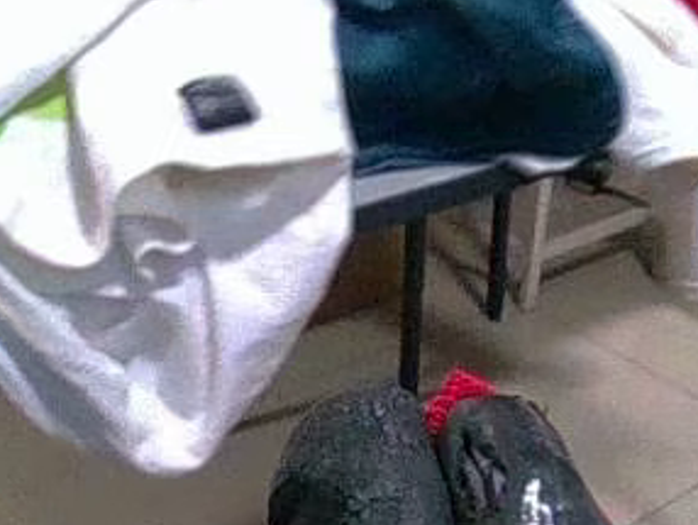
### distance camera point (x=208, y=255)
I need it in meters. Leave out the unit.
0.381

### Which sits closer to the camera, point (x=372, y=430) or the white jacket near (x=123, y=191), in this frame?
point (x=372, y=430)

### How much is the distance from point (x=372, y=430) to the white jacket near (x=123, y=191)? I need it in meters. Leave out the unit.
0.303

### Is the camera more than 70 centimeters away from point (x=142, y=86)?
no

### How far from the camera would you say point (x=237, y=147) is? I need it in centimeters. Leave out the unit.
37.9

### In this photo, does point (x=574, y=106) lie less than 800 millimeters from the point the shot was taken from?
yes

